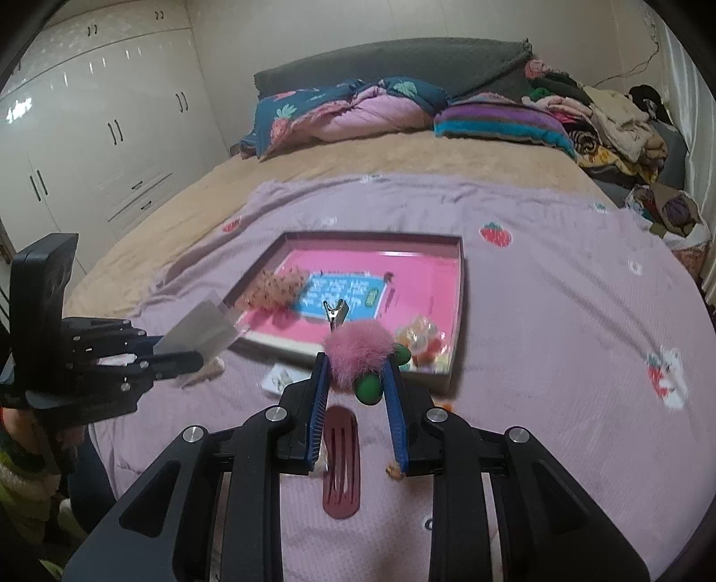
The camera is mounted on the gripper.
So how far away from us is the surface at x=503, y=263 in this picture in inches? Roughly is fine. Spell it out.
Fourteen inches
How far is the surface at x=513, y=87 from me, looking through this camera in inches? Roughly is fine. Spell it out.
Forty-eight inches
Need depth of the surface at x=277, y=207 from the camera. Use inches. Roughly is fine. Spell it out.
Twenty-five inches
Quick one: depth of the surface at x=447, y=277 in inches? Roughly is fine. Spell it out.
Fourteen inches
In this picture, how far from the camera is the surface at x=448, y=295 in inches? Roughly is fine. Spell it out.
Thirteen inches
